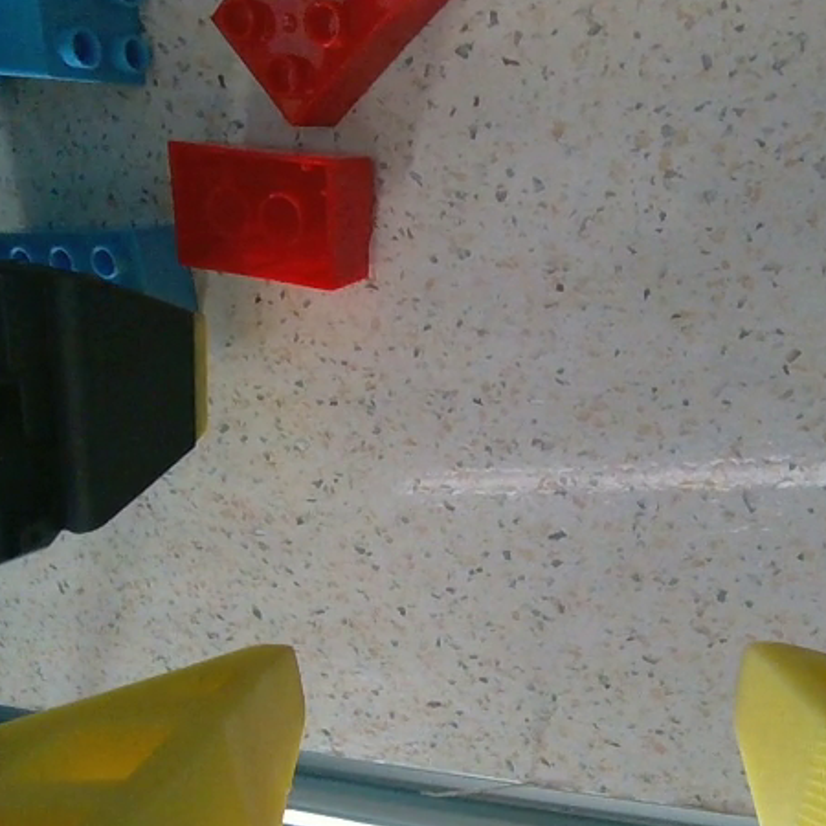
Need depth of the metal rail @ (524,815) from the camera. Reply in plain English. About 26.1 cm from the camera.
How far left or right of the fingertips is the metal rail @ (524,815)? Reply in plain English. I'd say 0.4 cm to the right.
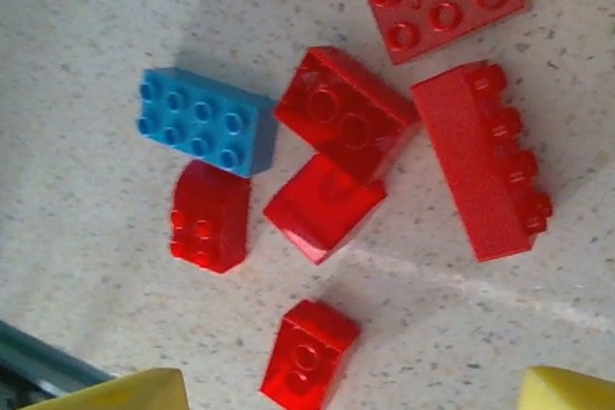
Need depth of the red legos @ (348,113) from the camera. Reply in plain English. About 20.5 cm from the camera.
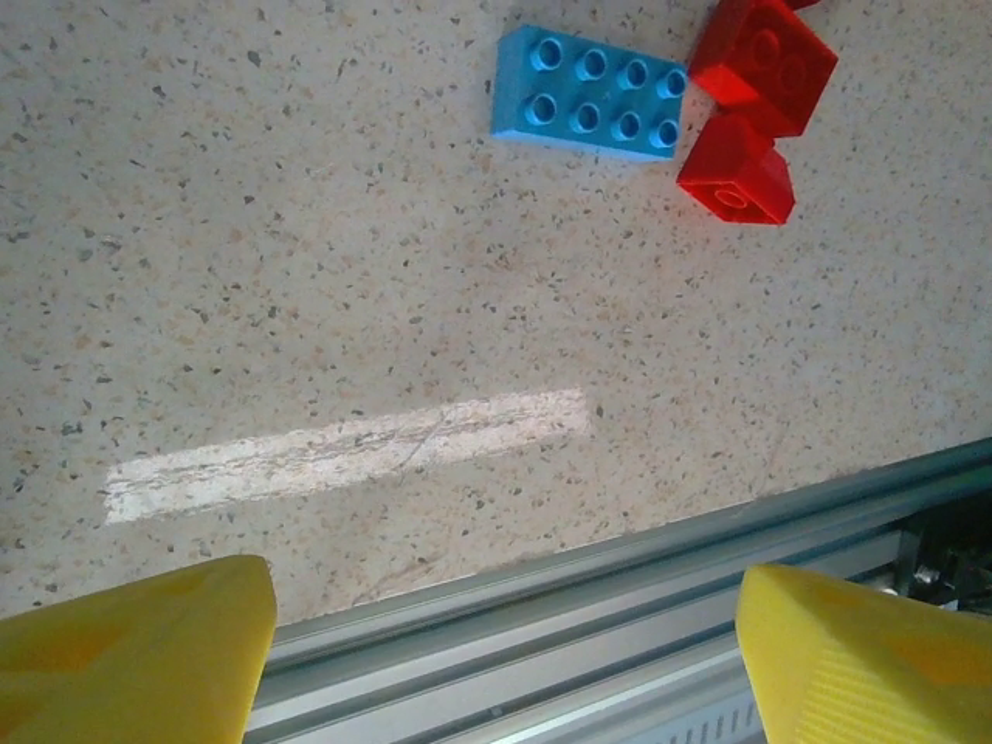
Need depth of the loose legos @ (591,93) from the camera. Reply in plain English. About 19.5 cm from the camera.
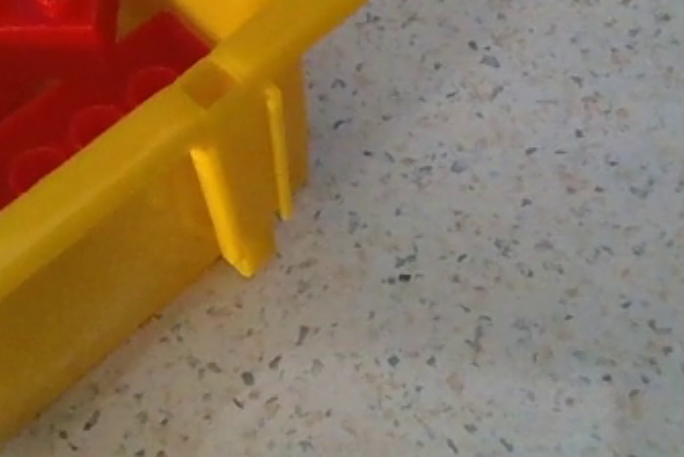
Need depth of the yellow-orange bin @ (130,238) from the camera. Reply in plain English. About 14.4 cm from the camera.
